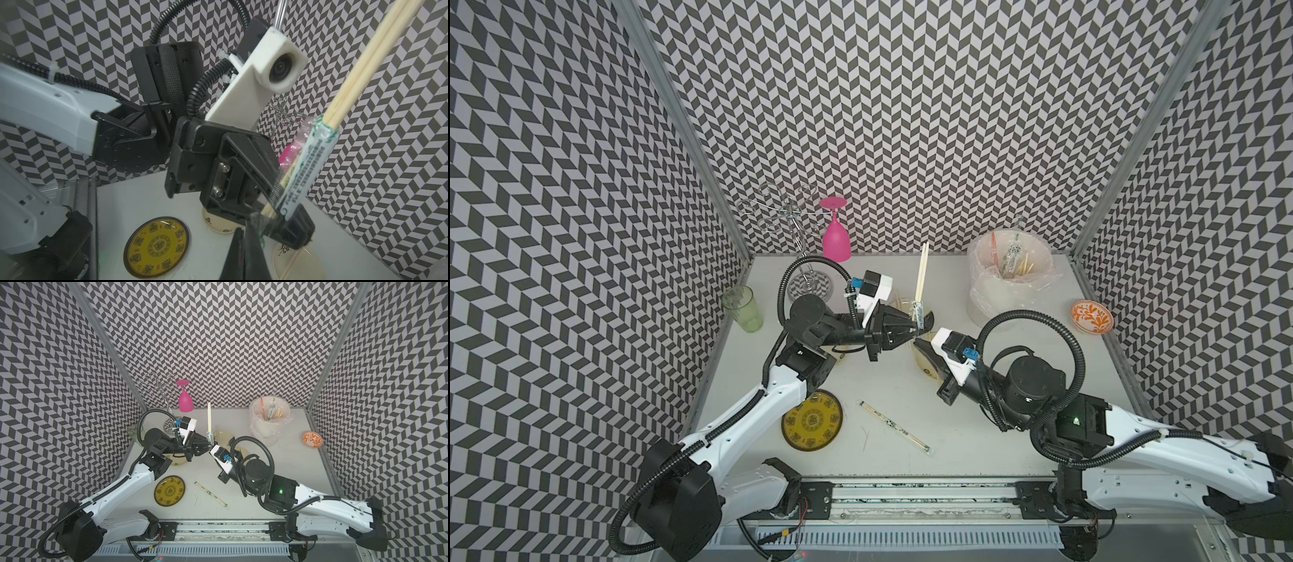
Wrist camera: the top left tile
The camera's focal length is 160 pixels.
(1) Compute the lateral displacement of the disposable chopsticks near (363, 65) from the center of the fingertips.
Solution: right: 2.3in
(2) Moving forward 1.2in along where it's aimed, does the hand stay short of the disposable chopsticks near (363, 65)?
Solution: no
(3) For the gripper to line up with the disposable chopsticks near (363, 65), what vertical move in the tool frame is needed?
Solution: up: 3.4in
